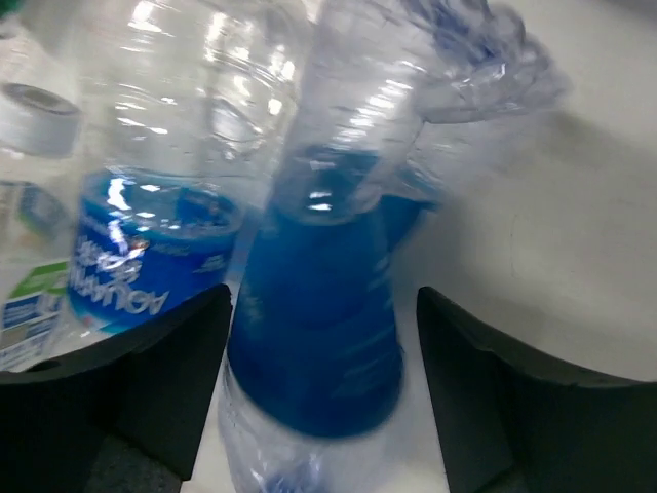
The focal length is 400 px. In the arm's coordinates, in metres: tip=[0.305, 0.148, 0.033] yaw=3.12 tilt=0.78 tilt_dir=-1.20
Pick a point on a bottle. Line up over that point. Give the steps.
Bottle: at (188, 82)
Where the gripper would land: (321, 295)
Error right in the image ≈ -0.069 m
Error up in the image ≈ 0.085 m
Image right, in the arm's axes = (cos(yaw), sin(yaw)) = (cos(3.12), sin(3.12)) = (-1.000, 0.022)
Image up, in the arm's axes = (-sin(yaw), cos(yaw)) = (-0.022, -1.000)
Move = error right * image right + error up * image up = -0.069 * (-1.000, 0.022) + 0.085 * (-0.022, -1.000) = (0.067, -0.087) m
New position = tip + move = (0.305, 0.148) + (0.067, -0.087) = (0.372, 0.061) m
Length of the move = sqrt(0.067^2 + (-0.087)^2) = 0.110 m
Lined up before the move (within 0.02 m)? 0.110 >= 0.02, so no
